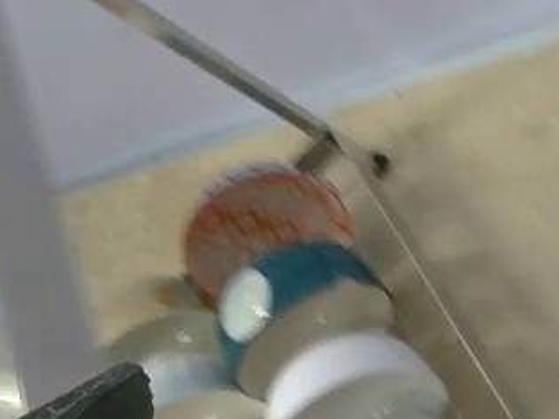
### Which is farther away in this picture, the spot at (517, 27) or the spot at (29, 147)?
spot at (517, 27)

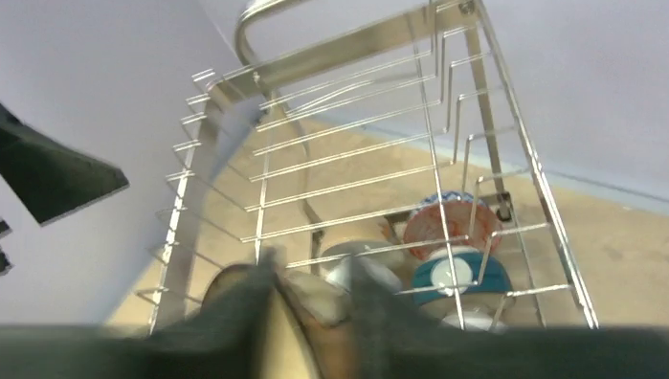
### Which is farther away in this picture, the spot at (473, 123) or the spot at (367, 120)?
spot at (367, 120)

